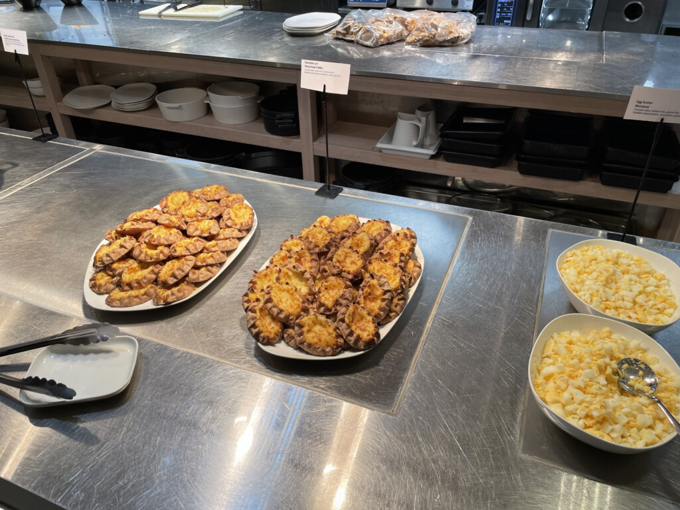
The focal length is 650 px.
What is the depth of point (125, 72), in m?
3.257
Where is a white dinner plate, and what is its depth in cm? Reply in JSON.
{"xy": [149, 305], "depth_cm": 141.3}
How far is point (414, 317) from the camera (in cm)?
140.5
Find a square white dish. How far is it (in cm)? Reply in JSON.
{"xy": [84, 370], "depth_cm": 131.1}
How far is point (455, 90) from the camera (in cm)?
214.8
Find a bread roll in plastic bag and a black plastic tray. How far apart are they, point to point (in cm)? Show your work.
Bread roll in plastic bag: at (442, 29), depth ≈ 246.4 cm
Black plastic tray: at (558, 137), depth ≈ 228.5 cm
Difference across the image ≈ 57.8 cm
Depth difference = 246.4 - 228.5 = 17.9 cm
Distance = √(difference across the image² + depth difference²) = √(57.8² + 17.9²) = 60.5 cm
